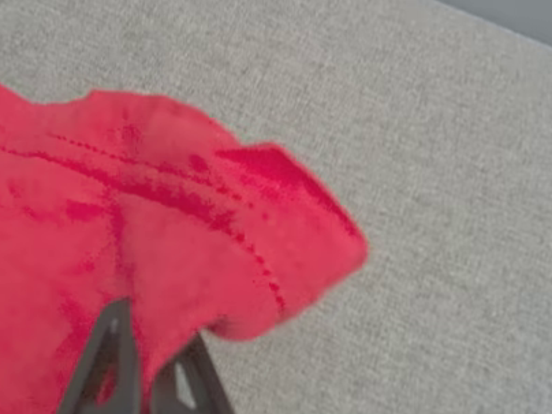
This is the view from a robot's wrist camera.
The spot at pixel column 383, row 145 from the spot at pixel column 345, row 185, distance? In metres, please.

about 0.024 meters

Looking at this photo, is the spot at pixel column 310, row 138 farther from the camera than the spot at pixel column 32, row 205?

yes

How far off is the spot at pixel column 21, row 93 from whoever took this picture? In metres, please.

about 0.218 meters

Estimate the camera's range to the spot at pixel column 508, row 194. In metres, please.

about 0.260 meters

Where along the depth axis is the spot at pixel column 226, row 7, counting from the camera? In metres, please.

about 0.265 meters

